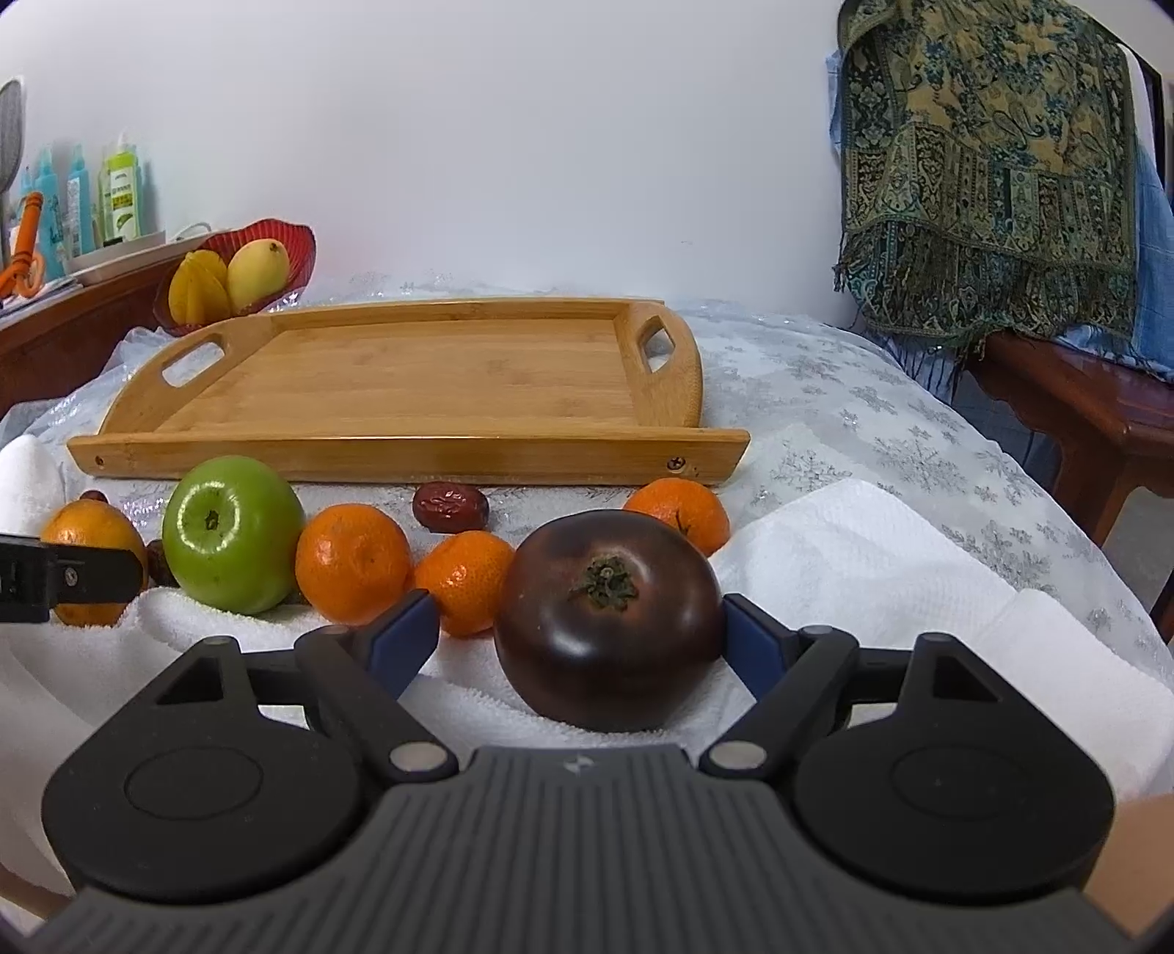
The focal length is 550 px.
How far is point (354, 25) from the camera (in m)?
0.538
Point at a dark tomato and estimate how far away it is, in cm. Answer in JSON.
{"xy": [611, 621], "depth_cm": 12.9}
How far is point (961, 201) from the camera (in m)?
0.519
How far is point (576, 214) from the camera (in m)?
0.687
